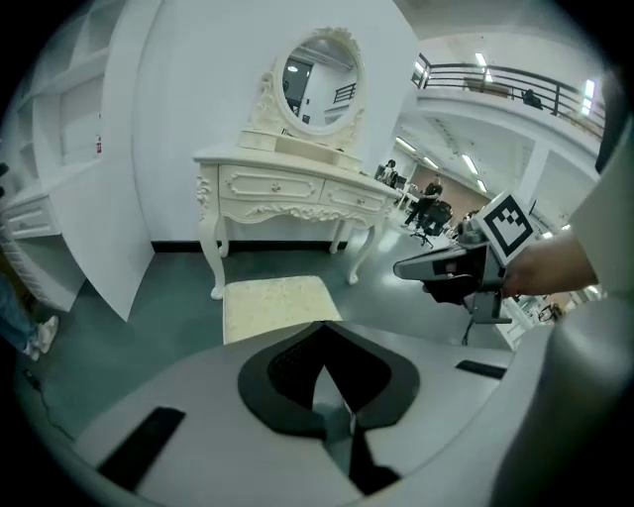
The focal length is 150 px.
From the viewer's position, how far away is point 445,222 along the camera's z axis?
7.786ft

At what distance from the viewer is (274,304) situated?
421 millimetres

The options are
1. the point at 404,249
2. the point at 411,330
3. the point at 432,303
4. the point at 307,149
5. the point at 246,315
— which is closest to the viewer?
the point at 246,315

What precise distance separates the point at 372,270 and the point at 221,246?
4.206ft

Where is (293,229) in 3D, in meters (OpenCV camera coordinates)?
(-0.194, -0.172, 1.131)

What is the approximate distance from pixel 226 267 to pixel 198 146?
2.417 feet

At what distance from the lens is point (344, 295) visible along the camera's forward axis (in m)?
1.034

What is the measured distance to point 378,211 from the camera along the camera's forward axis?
29.09 inches

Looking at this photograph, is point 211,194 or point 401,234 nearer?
point 211,194

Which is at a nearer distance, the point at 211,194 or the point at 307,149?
the point at 211,194

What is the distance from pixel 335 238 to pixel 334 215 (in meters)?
0.592

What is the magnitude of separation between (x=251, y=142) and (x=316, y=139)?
1.214 feet

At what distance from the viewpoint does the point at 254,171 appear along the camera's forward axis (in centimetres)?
42.3

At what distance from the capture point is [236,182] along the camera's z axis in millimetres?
423

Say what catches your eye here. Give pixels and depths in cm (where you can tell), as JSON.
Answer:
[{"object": "oval mirror", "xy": [320, 79]}, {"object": "stool", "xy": [275, 303], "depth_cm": 42.4}]

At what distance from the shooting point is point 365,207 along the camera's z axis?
68.9cm

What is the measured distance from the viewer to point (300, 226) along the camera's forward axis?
44.75 inches

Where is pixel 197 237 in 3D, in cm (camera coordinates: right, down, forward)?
(-83.8, -10.0, 86.5)
